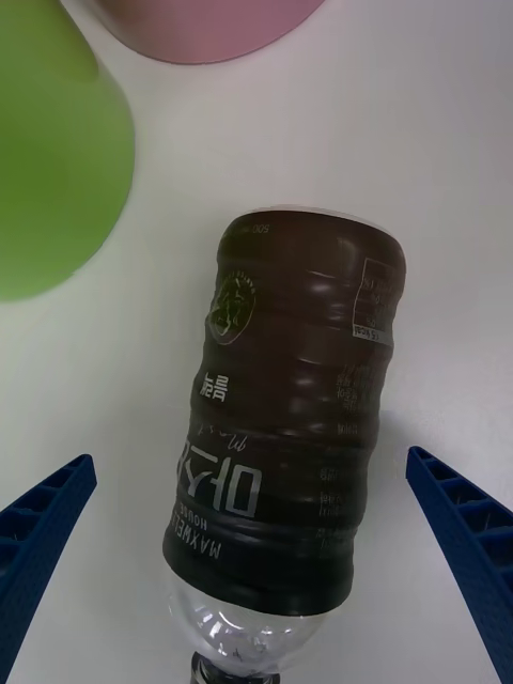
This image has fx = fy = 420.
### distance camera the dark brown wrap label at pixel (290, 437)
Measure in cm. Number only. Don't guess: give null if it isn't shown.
12.4

